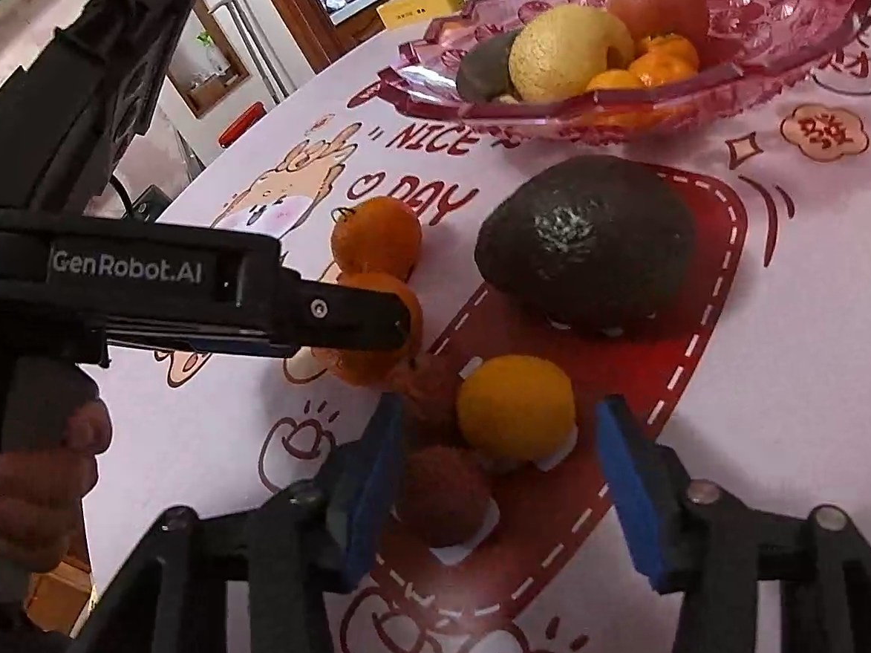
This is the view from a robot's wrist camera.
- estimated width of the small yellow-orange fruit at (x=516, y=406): 3.4 cm
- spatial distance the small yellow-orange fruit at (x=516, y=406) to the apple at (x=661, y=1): 24.3 cm
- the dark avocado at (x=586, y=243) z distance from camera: 12.3 cm
